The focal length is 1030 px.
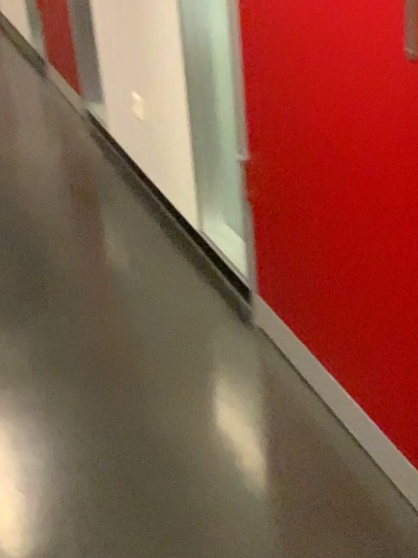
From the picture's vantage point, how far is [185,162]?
3.45 meters

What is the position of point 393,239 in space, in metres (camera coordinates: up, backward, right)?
(0.07, -2.00, 0.35)

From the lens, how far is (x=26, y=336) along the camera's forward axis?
2986 millimetres

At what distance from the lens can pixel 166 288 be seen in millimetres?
3191

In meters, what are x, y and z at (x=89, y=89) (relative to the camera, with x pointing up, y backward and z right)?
(0.88, -4.84, -0.56)

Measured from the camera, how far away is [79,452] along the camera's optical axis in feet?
7.95

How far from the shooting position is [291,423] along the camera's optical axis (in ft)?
8.04

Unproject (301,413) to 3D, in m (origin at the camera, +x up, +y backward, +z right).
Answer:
(-0.32, -2.48, 0.22)

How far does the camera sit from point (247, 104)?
260 cm

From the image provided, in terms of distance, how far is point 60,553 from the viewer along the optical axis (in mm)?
2090

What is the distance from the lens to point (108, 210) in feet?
12.6

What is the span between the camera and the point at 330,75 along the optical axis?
2.11 meters
